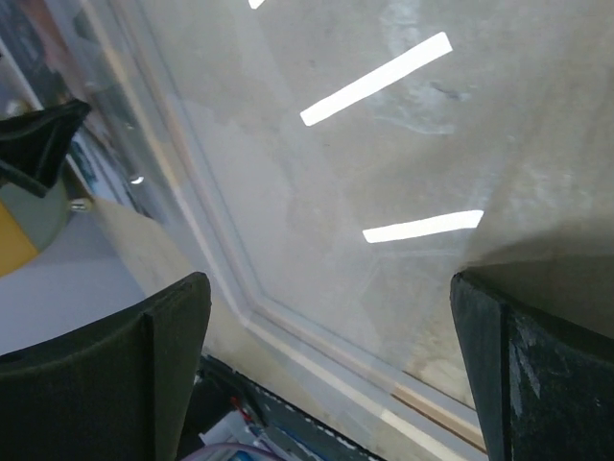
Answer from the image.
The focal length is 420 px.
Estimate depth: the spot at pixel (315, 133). It's about 6.5 inches away.
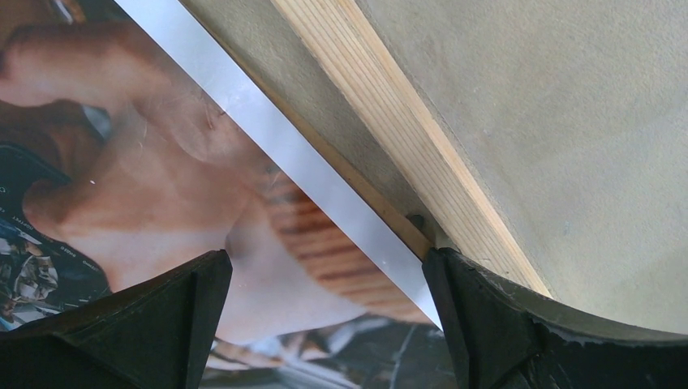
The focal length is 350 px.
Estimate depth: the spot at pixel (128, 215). It's about 5.8 inches away.
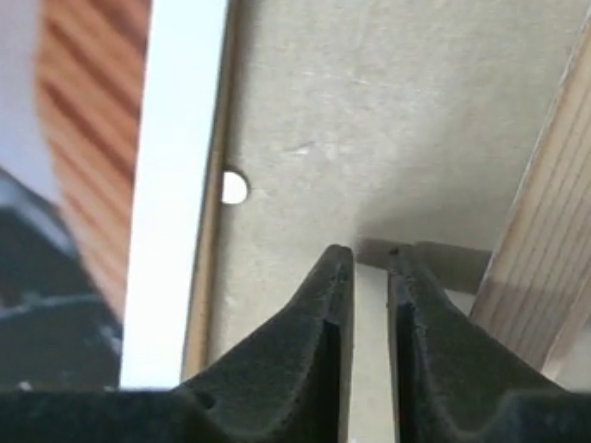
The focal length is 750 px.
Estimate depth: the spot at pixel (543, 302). It's about 5.3 inches away.
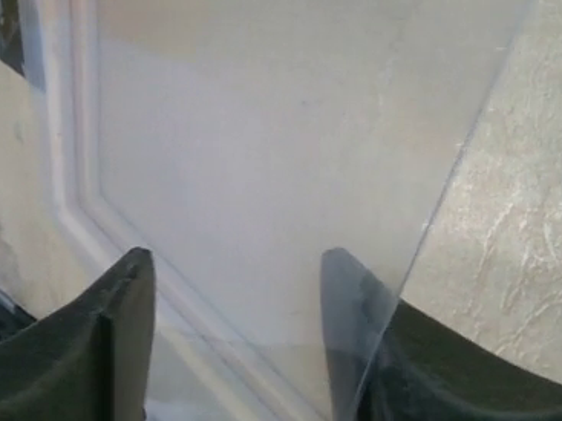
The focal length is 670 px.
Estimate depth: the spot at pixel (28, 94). It's about 16.2 inches away.
